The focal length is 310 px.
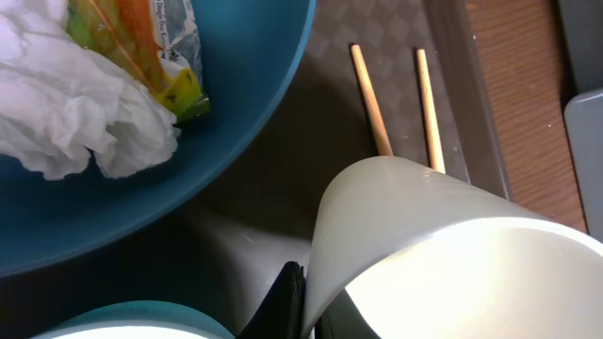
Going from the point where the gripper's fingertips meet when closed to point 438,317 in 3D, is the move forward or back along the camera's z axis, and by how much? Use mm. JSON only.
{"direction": "forward", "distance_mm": 20}

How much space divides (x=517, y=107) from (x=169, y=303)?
0.776 feet

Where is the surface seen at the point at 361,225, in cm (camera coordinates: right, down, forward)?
(1.5, 1.5, 8.2)

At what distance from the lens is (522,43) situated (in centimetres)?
20.8

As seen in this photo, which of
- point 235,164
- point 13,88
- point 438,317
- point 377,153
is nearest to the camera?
point 13,88

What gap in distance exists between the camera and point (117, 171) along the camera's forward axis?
10.0 cm

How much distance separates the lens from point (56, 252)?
0.077 m

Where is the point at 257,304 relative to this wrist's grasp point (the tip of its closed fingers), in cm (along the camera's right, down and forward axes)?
(-2.1, 3.0, 5.0)

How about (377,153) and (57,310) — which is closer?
(57,310)

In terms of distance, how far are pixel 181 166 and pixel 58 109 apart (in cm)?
4.0

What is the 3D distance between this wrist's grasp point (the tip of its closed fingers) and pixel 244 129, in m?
0.050

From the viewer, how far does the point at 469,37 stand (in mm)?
192

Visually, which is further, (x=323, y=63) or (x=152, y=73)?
(x=323, y=63)

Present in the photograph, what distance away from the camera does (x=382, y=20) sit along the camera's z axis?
17.0 centimetres

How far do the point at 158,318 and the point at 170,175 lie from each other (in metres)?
0.043

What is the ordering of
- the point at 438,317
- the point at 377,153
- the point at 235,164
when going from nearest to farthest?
the point at 438,317 → the point at 235,164 → the point at 377,153

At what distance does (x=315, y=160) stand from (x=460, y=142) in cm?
9.5

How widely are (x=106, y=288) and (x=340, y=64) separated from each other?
15.0cm

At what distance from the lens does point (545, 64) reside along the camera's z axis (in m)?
0.215

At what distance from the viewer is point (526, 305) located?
0.100 metres

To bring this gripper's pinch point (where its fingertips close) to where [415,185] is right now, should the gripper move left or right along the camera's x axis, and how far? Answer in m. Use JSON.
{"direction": "right", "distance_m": 0.036}

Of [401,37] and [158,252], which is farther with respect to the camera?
[401,37]

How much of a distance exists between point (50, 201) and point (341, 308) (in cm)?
9.3

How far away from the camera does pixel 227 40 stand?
0.407 feet

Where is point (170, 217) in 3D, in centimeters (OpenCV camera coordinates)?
(-5.9, 2.1, 13.4)

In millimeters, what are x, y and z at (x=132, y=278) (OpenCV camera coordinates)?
(-72, 46, 128)

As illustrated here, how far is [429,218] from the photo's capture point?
0.069 m
